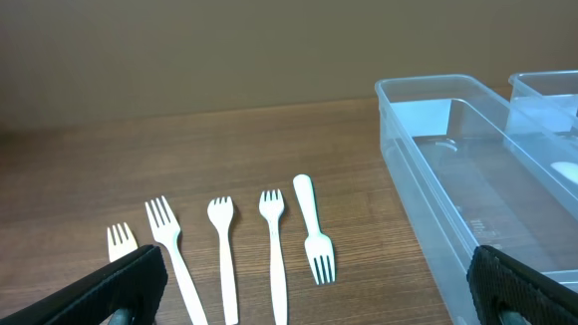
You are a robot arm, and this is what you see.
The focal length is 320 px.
How much does the wrist need to advance for the fingertips to be even with the white fork @ [164, 225]?
1. 0.211 m
2. 0.407 m
3. 0.788 m
4. 1.526 m

1. 0.211 m

How far is the white spoon @ [574, 171] from where the picture was taken?
1. 0.547 m
2. 0.325 m

2. 0.325 m

The gripper needs to line up with the white spoon @ [574, 171]; what side-to-side move does that take?
1. right by 0.260 m
2. left by 0.260 m

1. right by 0.260 m

